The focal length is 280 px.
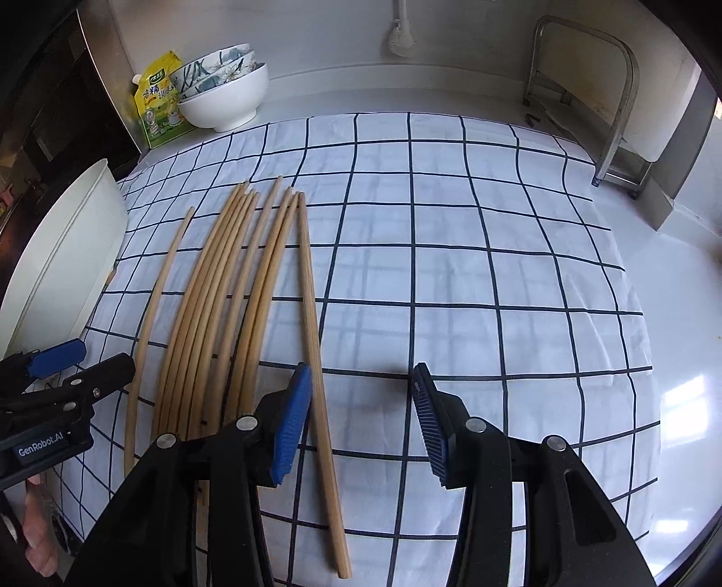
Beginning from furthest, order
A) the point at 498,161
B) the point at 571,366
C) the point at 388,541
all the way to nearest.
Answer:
the point at 498,161 → the point at 571,366 → the point at 388,541

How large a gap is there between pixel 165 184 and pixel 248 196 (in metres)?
0.158

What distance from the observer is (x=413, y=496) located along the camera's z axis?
10.1cm

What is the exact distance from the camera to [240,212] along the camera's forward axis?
0.190m

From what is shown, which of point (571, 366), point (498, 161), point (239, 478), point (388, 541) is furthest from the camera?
point (498, 161)

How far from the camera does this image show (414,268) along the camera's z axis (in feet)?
0.511

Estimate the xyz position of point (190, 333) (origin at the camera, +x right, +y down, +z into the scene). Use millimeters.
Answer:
(-104, 15, 145)

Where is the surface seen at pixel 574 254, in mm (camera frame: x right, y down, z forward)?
(146, -37, 147)

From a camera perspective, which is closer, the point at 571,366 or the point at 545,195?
the point at 571,366

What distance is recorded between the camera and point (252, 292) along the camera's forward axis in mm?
153

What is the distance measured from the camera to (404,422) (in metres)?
0.118

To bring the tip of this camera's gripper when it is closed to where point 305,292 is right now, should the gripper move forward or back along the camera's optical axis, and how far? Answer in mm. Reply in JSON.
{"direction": "forward", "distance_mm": 24}

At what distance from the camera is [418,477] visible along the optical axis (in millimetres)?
105

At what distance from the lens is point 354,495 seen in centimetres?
10.4

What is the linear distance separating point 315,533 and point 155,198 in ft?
1.138

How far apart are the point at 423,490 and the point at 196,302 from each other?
166 millimetres

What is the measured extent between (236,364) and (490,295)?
5.61 inches

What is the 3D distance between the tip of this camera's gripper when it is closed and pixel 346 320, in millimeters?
35

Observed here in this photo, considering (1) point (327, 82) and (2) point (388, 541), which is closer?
(2) point (388, 541)

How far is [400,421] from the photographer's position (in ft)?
0.388

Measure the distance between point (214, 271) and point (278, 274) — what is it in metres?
0.048

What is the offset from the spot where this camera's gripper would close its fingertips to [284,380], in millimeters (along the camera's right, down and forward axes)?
(-40, 0, 3)

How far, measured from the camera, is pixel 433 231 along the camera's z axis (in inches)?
6.57

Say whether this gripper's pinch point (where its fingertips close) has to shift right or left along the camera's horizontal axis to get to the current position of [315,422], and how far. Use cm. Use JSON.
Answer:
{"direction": "left", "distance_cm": 2.3}

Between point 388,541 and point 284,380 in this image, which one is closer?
point 388,541

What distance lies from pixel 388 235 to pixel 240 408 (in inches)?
5.18

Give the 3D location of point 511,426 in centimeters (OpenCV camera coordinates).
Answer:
(7.0, 5.6, 10.9)
